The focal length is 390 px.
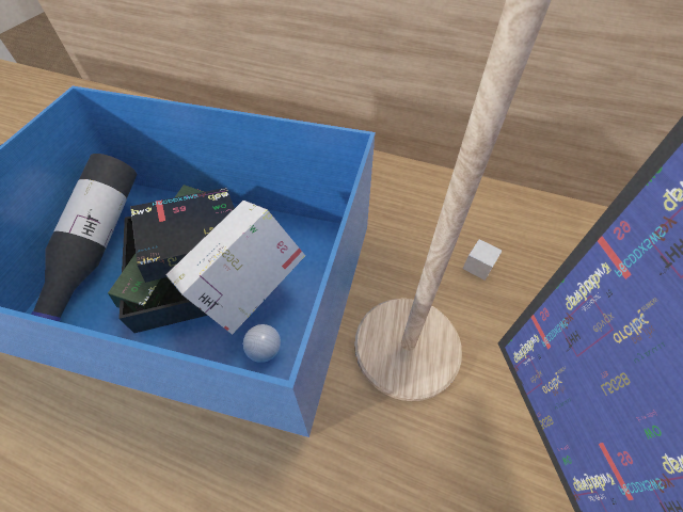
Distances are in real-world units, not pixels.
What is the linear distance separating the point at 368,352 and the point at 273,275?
143 millimetres

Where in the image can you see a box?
[237, 266]

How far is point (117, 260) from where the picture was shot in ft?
1.779

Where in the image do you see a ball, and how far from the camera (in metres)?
[261,342], 0.427 metres

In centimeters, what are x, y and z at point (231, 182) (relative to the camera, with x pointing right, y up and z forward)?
(-16.3, 10.8, 56.9)

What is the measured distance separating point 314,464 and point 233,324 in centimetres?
16.7

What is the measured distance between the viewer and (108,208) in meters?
0.506

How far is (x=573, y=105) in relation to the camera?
775 mm

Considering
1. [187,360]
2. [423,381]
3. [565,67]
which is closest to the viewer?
[187,360]

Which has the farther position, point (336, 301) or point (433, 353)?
point (433, 353)

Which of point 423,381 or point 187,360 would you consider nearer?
point 187,360

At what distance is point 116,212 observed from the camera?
0.520 meters

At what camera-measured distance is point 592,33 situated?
67.4 cm

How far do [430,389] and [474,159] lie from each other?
28.9 centimetres

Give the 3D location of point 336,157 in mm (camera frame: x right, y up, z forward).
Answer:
(-6, 123, 481)

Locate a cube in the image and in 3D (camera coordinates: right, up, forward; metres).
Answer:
(481,259), at (0.184, -0.005, 0.505)

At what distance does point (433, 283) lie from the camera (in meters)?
0.331

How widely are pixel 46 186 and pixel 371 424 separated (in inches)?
19.42

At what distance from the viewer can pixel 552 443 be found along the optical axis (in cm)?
31.7

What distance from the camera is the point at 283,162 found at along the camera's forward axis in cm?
51.1
